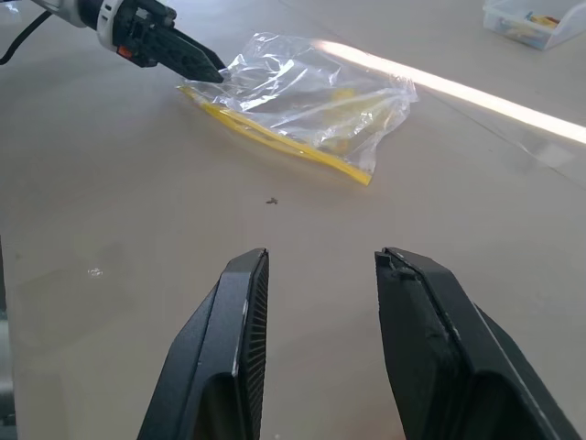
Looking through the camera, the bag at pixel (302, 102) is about 14 inches away.
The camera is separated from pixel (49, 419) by 7 inches.
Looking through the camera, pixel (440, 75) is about 15 inches away.
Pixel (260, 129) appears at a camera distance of 13 inches.
